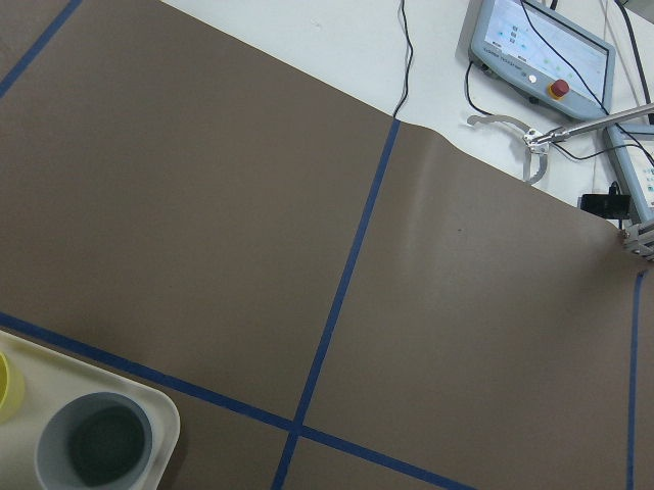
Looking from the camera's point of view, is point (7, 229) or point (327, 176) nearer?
point (7, 229)

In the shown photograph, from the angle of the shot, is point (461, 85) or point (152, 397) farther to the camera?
point (461, 85)

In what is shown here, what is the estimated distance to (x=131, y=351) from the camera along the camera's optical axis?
0.43 metres

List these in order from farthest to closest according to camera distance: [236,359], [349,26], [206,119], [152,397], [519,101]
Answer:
[519,101] > [349,26] > [206,119] > [236,359] > [152,397]

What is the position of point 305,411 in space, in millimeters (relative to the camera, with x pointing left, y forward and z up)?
(22, 464, -162)

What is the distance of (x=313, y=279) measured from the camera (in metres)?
0.51

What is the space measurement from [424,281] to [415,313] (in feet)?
0.14

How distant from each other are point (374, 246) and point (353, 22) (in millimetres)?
456

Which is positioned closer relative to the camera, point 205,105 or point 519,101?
point 205,105

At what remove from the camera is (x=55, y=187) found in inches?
18.24

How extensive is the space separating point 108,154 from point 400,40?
551mm

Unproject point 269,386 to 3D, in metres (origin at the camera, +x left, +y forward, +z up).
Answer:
(0.056, 0.462, -0.136)

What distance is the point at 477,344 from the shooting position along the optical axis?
1.792 ft

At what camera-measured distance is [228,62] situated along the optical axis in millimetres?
572

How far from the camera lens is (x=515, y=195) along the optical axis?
0.64m

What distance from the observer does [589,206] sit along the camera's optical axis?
80.7 cm

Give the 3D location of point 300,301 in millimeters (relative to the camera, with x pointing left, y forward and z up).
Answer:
(28, 500, -58)

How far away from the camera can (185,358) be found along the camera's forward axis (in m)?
0.45

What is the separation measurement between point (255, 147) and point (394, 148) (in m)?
0.18

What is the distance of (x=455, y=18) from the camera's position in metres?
0.89

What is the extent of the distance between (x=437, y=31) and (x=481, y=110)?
0.565ft

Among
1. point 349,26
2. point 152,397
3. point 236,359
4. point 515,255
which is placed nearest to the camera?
point 152,397

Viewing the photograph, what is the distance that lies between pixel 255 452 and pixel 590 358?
16.65 inches
